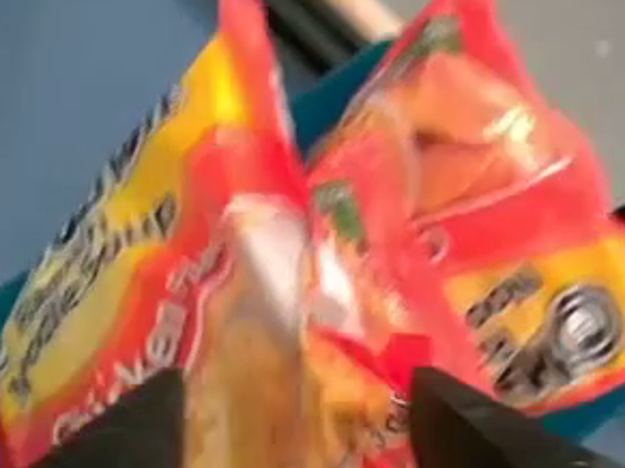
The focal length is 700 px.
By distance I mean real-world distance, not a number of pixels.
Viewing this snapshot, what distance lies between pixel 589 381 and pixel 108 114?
20.0 cm

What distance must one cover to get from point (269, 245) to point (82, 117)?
0.174 metres

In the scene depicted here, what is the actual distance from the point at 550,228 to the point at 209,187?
7.1 cm

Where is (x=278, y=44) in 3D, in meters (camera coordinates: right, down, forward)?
(-0.014, -0.076, 0.286)

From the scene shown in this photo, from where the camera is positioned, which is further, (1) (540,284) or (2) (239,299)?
(1) (540,284)

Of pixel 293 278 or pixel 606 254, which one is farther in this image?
pixel 606 254

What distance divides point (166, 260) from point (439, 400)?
0.063m

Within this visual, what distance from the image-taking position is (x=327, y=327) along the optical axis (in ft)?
0.400

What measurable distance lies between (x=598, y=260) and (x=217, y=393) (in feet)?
0.271

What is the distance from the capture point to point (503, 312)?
145 mm

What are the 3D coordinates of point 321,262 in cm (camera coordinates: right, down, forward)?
(0.1, 0.5, 12.5)

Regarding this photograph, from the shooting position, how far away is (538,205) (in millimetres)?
148

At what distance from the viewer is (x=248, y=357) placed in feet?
0.413

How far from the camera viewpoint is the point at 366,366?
122mm

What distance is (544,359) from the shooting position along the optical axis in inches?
5.80

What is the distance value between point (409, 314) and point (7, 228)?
0.590 feet

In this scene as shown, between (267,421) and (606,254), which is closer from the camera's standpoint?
(267,421)

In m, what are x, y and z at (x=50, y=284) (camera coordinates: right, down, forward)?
(-0.061, 0.012, 0.157)

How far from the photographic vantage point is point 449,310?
0.138 metres

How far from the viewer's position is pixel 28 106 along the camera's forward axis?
268 mm

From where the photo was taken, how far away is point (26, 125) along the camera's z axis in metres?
0.266
